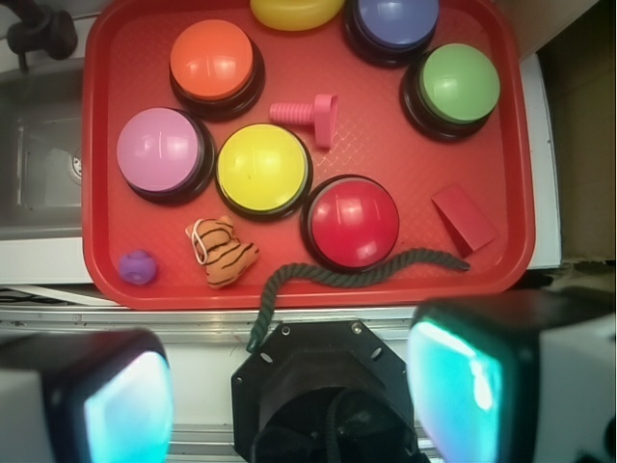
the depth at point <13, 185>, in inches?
Its depth is about 12 inches.

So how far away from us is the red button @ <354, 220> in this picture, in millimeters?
About 257 millimeters.

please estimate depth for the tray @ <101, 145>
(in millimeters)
Close to 294 millimeters.

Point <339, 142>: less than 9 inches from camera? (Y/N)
N

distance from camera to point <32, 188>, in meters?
Estimated at 0.31 meters.

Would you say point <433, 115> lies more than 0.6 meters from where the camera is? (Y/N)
N

